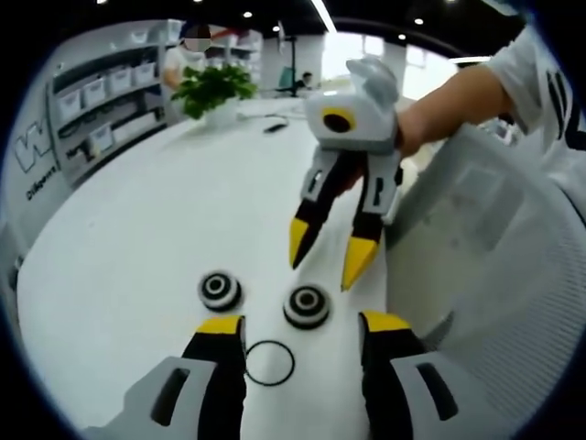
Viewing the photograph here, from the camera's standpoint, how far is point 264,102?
1365 mm

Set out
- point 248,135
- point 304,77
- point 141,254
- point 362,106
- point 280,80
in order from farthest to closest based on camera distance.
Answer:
point 304,77, point 280,80, point 248,135, point 141,254, point 362,106

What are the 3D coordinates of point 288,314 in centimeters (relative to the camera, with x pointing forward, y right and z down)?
(15.4, -0.9, 7.7)

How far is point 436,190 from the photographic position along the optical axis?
212mm

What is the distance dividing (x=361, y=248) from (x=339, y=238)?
0.093 meters

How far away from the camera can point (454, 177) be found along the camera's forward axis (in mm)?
186

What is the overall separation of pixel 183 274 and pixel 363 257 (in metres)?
0.198

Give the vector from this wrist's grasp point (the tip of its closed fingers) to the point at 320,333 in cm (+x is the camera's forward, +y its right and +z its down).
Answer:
(4.1, 1.5, 3.9)

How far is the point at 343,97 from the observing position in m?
0.117

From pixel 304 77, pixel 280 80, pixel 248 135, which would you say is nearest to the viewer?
pixel 248 135

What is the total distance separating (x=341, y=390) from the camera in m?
0.115

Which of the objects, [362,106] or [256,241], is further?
[256,241]

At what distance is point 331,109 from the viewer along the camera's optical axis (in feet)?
0.416

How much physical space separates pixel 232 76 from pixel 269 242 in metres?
0.727

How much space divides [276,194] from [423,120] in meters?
0.248

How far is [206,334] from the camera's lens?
77 millimetres

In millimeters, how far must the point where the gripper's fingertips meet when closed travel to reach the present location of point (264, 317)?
69

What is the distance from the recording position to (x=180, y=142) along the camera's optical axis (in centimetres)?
61.2

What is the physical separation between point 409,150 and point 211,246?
26.6 centimetres

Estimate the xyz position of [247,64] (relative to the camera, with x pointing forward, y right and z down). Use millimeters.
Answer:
(2926, -1068, -3335)

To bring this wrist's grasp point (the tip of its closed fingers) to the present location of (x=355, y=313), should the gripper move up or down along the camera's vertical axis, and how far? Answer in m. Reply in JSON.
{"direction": "down", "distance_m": 0.028}

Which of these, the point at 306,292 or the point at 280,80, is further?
the point at 280,80

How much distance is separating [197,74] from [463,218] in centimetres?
94.7

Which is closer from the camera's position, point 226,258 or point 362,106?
point 362,106

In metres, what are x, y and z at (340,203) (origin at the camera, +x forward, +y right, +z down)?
(0.302, 0.065, -0.035)

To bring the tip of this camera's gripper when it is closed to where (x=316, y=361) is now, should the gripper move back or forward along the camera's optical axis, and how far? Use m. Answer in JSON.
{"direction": "forward", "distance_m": 0.021}

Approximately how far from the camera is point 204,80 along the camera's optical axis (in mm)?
527
